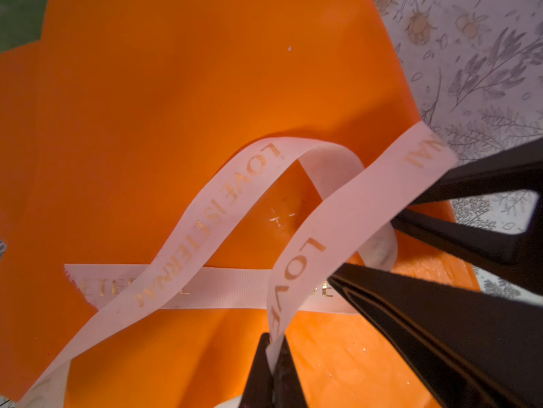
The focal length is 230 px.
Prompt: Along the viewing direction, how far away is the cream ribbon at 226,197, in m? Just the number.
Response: 0.117

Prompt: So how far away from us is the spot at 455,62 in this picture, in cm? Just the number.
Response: 16.5

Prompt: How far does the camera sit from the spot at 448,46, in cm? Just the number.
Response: 16.5

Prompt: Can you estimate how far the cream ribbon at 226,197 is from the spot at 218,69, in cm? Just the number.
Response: 5.7

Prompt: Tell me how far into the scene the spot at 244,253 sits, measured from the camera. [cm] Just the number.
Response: 12.6

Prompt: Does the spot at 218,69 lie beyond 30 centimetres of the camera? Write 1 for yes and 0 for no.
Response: 0

